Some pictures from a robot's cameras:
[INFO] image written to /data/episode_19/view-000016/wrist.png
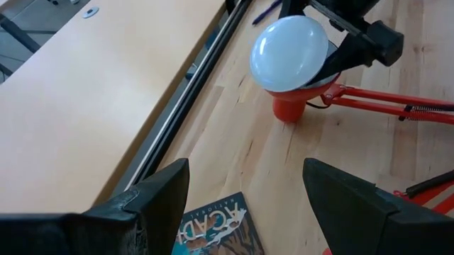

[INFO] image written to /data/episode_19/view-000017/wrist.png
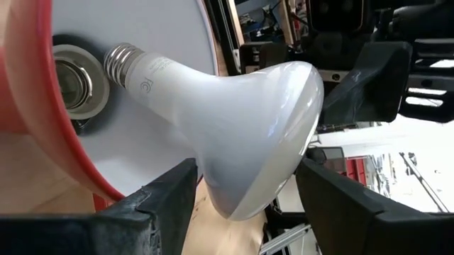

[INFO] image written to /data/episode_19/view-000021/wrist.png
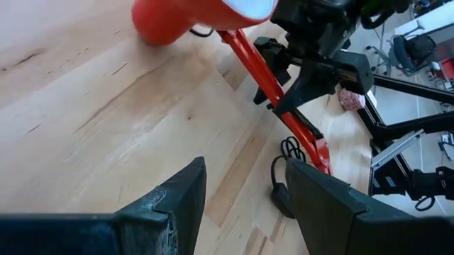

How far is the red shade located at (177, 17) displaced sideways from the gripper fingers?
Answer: 2.3 in left
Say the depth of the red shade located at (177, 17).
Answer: approximately 8.5 in
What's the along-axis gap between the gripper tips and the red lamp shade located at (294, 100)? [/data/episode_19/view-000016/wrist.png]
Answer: approximately 8.2 in
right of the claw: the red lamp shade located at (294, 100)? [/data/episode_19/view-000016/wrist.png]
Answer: yes
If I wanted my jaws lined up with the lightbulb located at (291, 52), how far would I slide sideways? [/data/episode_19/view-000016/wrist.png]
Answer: 2.5 in right
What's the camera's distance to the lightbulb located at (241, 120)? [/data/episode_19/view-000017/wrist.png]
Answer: approximately 3.8 in
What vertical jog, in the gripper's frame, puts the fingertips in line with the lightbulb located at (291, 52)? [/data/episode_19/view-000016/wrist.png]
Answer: 1.9 in up
